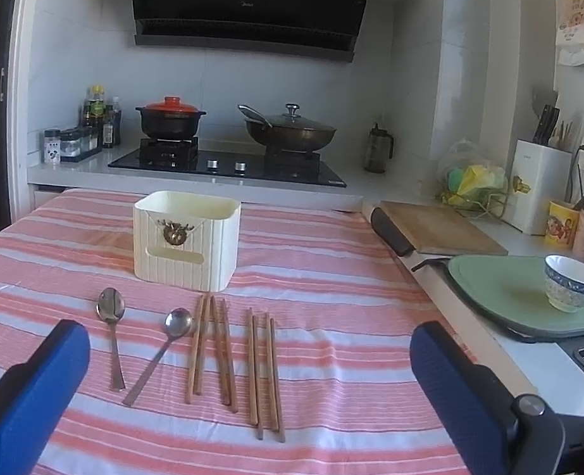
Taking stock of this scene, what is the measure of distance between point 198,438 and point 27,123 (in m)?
1.078

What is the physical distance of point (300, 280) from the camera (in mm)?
696

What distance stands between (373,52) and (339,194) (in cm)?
80.2

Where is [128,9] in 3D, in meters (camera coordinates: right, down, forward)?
(-0.679, -0.968, 1.346)

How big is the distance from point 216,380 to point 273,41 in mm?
1329

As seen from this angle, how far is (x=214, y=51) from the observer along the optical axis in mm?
1460

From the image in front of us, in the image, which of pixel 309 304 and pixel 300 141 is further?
pixel 300 141

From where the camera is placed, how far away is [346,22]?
4.322 feet

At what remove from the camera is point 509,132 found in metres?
1.014

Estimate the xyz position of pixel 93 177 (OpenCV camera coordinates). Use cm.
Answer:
(-57.4, -17.0, 101.9)

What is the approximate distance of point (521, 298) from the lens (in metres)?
0.540

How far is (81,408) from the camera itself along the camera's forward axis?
0.333m

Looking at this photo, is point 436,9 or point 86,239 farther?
point 436,9

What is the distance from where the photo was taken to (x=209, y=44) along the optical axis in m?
1.399

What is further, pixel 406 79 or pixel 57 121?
pixel 406 79

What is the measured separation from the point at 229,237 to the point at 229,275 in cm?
7.5

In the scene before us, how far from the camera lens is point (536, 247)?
2.836 feet

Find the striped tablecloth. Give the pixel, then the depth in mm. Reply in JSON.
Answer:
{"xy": [318, 465], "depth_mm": 325}
